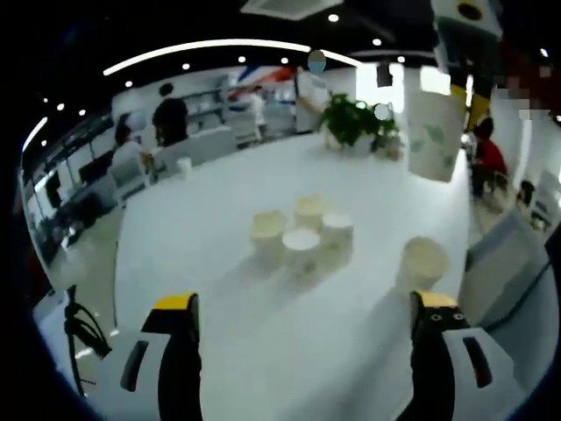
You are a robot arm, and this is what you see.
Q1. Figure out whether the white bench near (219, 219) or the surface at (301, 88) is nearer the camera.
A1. The white bench near (219, 219)

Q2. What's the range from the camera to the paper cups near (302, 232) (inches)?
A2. ~10.7 in

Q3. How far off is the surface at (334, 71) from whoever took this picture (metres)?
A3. ~4.516 m

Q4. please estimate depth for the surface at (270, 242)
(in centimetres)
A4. ~27.6 cm

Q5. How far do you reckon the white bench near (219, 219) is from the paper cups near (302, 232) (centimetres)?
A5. ~28.5 cm

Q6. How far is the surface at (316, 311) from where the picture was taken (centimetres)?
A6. ~24.6 cm

